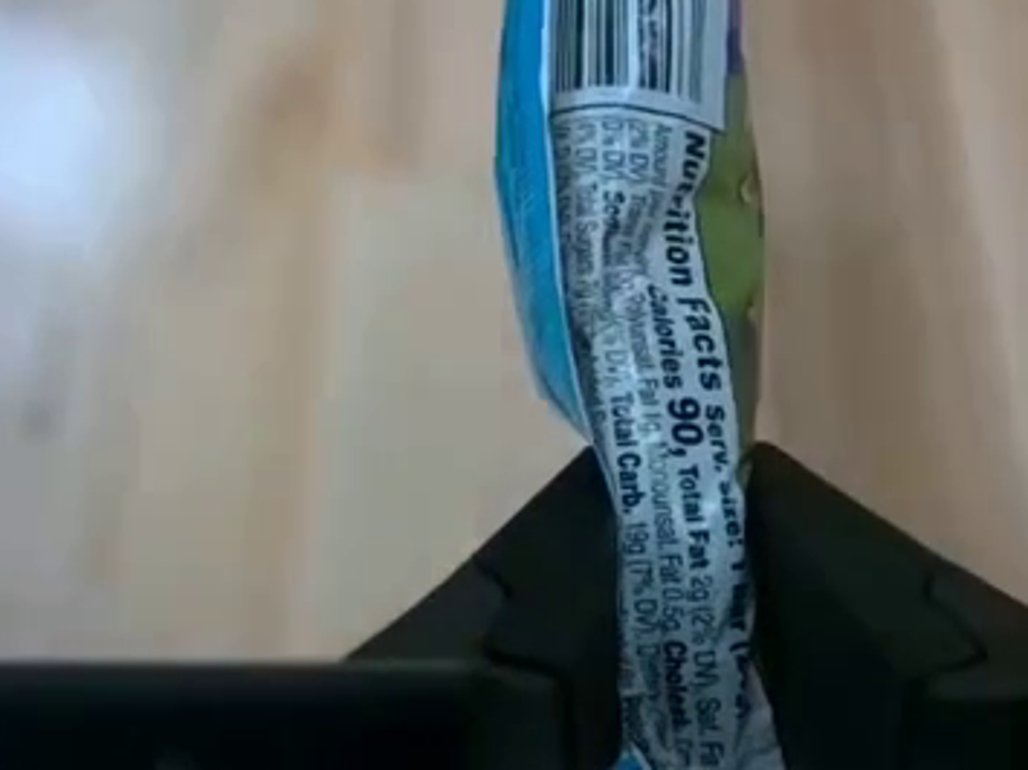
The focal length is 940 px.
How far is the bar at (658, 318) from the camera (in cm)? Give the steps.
True size ~ 2.3 cm
Endpoints: (526, 330), (757, 310)
Size in the image = sqrt((757 - 526)**2 + (330 - 310)**2) = 232 px
Distance from the camera = focal length * true size / size in the image = 940 * 2.3 / 232 = 9.3 cm
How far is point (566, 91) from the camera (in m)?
0.09
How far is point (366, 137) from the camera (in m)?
0.23
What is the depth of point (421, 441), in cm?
18.7
